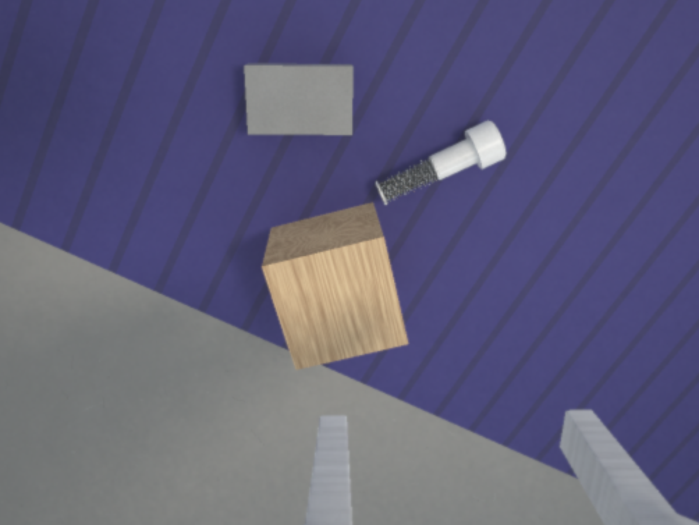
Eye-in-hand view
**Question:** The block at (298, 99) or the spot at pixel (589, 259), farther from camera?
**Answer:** the spot at pixel (589, 259)

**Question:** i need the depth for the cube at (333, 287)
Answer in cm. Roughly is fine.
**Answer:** about 20 centimeters

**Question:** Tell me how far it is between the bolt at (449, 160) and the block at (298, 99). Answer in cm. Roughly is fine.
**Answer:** about 6 centimeters

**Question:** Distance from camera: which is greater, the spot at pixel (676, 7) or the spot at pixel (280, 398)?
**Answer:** the spot at pixel (280, 398)

